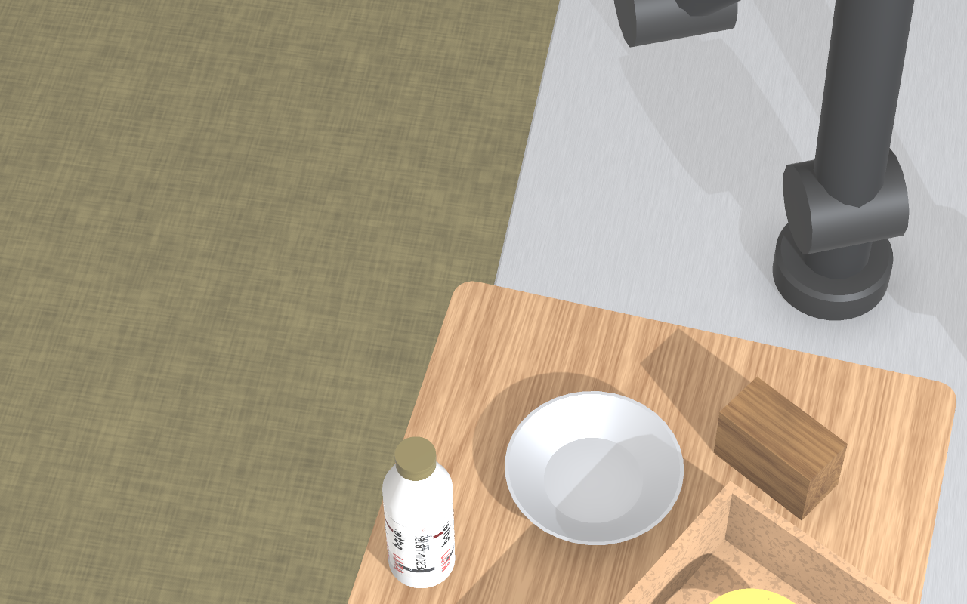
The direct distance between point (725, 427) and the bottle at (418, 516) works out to 27 centimetres.
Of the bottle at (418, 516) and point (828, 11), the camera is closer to the bottle at (418, 516).
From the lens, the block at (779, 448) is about 178 centimetres away.
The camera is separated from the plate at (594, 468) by 183 centimetres.
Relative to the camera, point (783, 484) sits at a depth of 179 centimetres.
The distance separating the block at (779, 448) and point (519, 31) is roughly 152 centimetres.
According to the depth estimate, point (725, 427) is 180 centimetres from the camera.
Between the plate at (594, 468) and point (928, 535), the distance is 27 centimetres.
